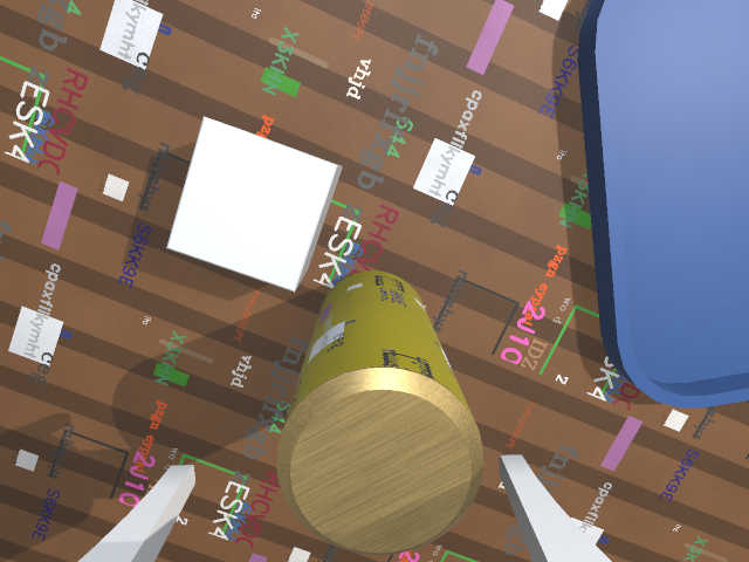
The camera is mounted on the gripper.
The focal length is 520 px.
Measured from the fingertips, the can located at (378, 425) is 1.9 cm away.
Taken left-right from the claw, the cube located at (253, 205) is located 3.8 cm left.
For the jaws to reach the spot at pixel (662, 91), they need to travel 13.9 cm right, 10.8 cm up and 12.9 cm forward.
In camera coordinates, the cube located at (253, 205) has a depth of 19.5 cm.
Relative to the jaws, the side-to-side position of the spot at pixel (645, 349) is 14.5 cm right.
The side-to-side move that centers the gripper on the spot at pixel (163, 351) is 9.9 cm left.
